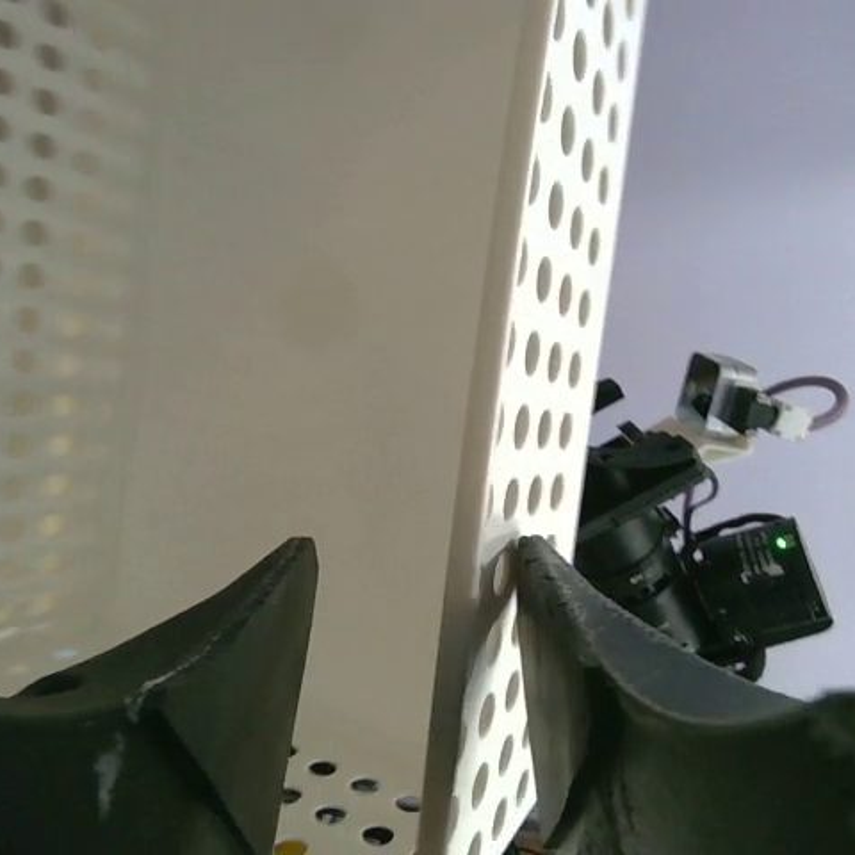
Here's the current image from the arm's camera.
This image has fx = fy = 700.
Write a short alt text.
Dark gripper fingers at the rim of a white perforated basket, with another robot arm in the background.
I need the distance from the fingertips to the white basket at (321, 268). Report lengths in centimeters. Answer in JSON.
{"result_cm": 10.7}
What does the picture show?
Two dark gripper fingers are at the edge of a white container with round holes, with a black robot arm carrying a small camera behind it.
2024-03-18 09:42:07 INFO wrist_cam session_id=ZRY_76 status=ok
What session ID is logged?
The logged session ID is ZRY_76.
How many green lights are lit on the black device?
There is one green light lit on it.
